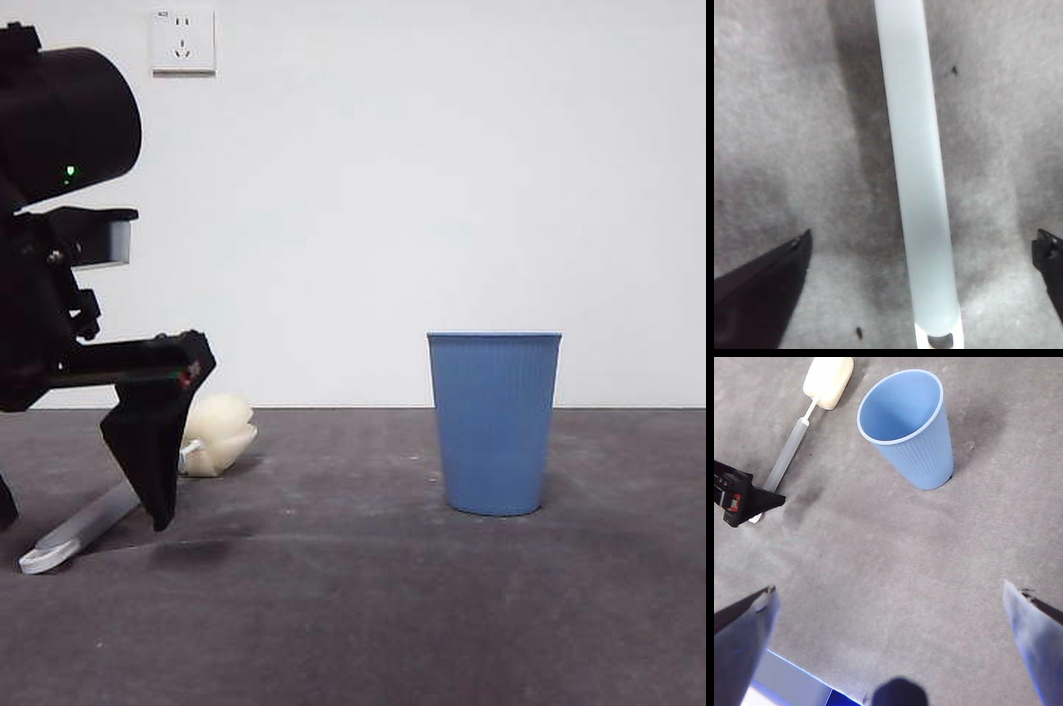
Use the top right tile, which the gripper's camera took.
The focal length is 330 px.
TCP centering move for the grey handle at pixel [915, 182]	0.3 centimeters left, 2.6 centimeters up
